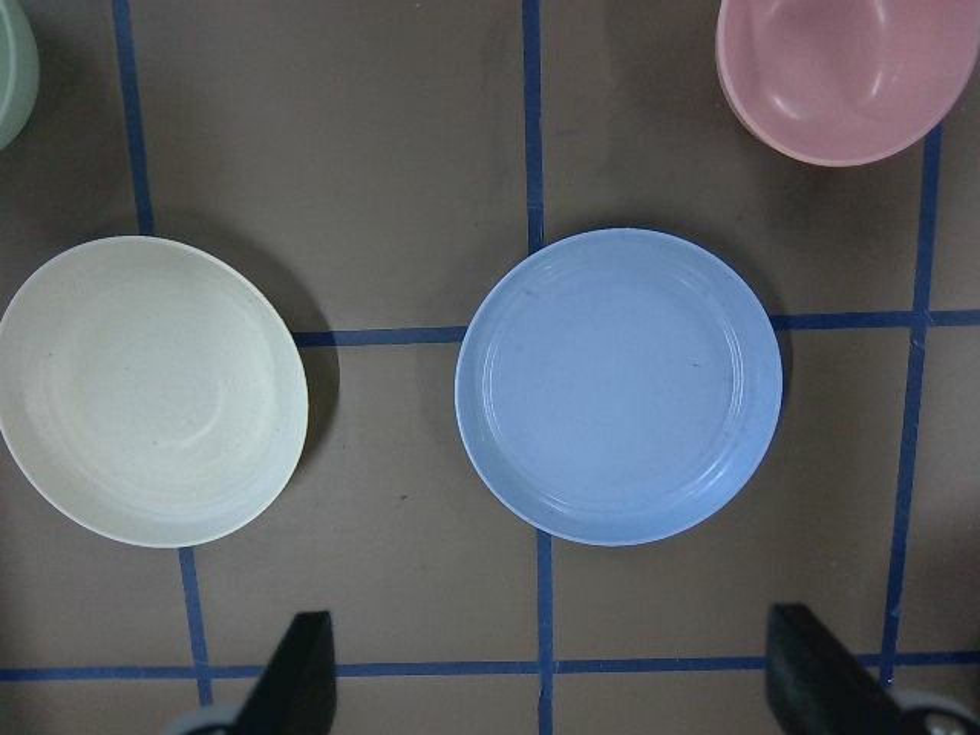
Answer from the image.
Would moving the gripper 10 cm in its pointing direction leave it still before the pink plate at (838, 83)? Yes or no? Yes.
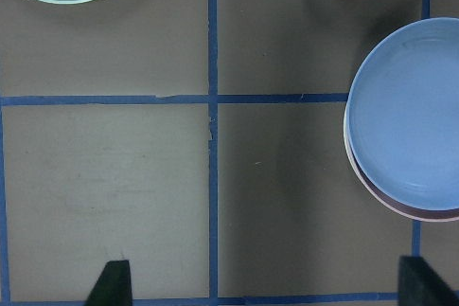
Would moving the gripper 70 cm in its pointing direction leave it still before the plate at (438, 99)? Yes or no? No.
